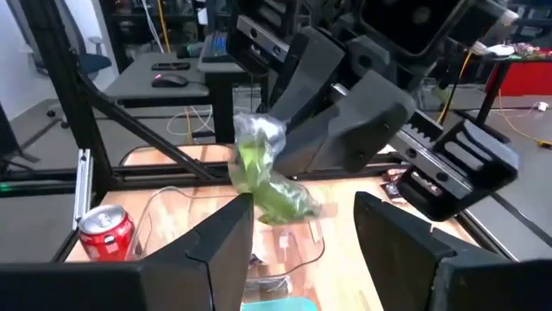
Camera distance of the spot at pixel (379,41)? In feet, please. 0.5
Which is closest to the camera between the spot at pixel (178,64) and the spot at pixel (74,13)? spot at pixel (178,64)
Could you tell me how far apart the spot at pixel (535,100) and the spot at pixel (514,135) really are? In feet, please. 4.0
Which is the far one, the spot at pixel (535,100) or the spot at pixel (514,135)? spot at pixel (535,100)
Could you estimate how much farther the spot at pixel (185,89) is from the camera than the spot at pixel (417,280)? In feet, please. 3.1
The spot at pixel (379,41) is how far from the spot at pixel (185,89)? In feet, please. 3.1
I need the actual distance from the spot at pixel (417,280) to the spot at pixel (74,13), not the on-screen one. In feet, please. 12.3
